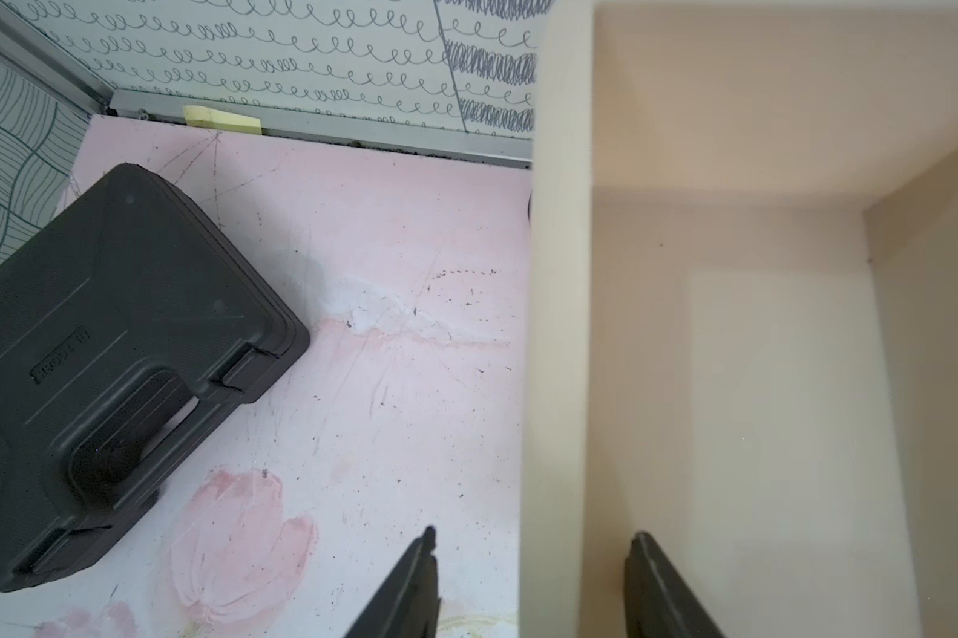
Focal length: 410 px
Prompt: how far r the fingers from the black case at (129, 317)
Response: 0.344 m

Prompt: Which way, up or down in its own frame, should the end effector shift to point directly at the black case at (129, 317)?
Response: down

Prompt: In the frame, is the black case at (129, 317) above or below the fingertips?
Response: above

